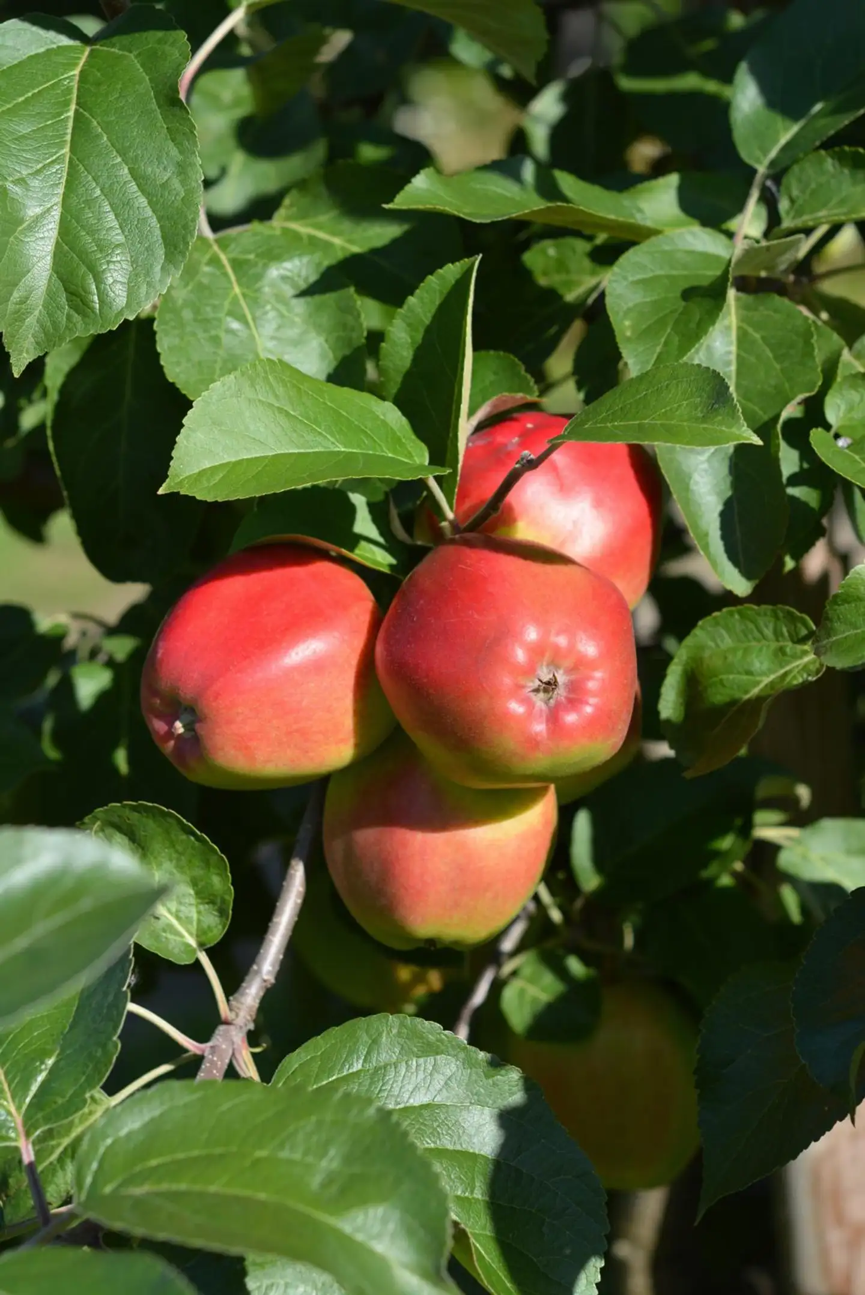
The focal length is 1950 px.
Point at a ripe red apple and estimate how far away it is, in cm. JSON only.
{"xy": [508, 662], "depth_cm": 49.3}
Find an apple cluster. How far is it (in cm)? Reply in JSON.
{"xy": [429, 684], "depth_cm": 49.7}
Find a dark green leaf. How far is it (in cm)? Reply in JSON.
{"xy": [544, 200], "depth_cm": 58.3}
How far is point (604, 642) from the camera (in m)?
0.50
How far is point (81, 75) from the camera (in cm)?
54.6
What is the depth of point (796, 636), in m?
0.55
